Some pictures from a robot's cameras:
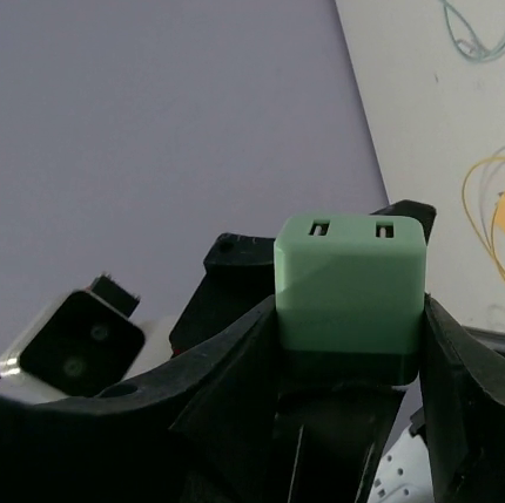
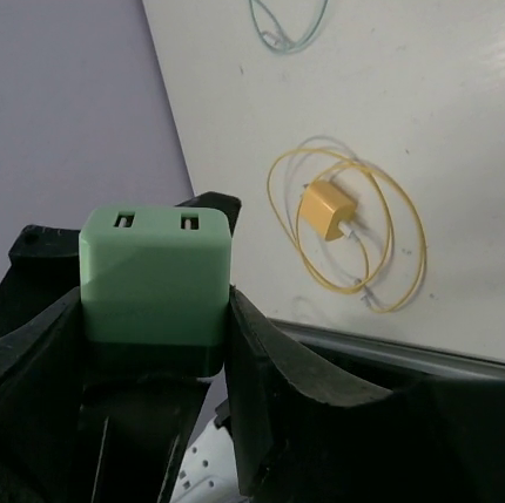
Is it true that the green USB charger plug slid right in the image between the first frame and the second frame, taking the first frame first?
no
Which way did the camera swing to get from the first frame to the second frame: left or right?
right
